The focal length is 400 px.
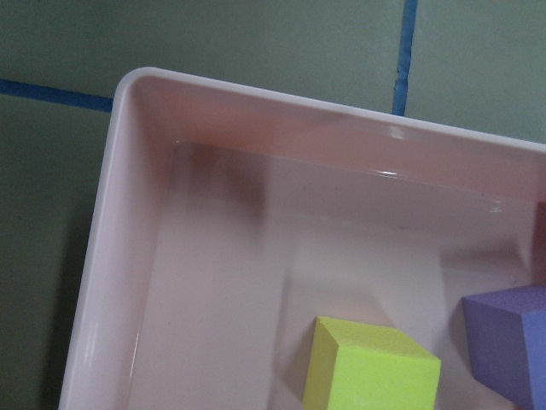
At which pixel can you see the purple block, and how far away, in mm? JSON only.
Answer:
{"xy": [508, 342], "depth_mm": 252}

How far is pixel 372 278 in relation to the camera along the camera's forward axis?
0.947ft

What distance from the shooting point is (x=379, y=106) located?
297mm

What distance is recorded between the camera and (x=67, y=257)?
27.1 cm

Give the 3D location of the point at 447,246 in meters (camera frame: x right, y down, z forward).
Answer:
(0.130, 0.029, 0.295)

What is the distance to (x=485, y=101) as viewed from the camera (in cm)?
30.6

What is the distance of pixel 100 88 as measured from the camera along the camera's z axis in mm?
278

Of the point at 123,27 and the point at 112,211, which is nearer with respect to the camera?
the point at 112,211

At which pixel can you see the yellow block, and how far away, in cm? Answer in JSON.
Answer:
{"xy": [370, 371], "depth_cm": 22.4}

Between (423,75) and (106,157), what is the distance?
239mm

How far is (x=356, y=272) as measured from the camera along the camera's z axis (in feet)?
0.944

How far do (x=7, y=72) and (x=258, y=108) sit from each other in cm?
19.6

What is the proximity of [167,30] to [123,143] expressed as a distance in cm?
13.8

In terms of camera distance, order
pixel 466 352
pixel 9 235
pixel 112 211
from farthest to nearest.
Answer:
1. pixel 466 352
2. pixel 9 235
3. pixel 112 211

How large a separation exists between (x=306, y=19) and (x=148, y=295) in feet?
0.756

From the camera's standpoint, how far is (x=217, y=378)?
275 millimetres

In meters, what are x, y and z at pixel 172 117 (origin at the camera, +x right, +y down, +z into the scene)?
(-0.059, -0.053, 0.233)

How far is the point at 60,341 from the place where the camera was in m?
0.268
